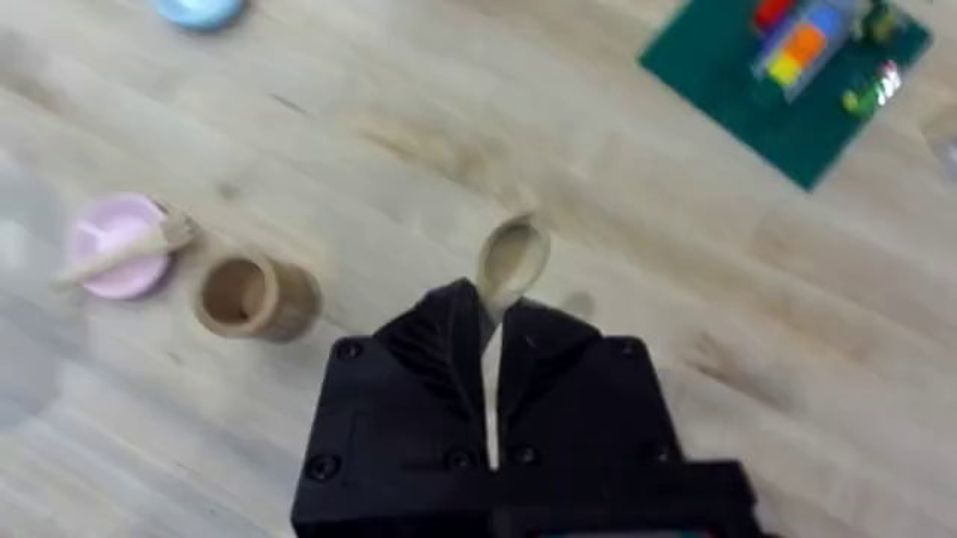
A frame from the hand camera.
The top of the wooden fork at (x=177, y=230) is 17 mm above the tabletop.
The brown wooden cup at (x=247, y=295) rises 59 mm from the tabletop.
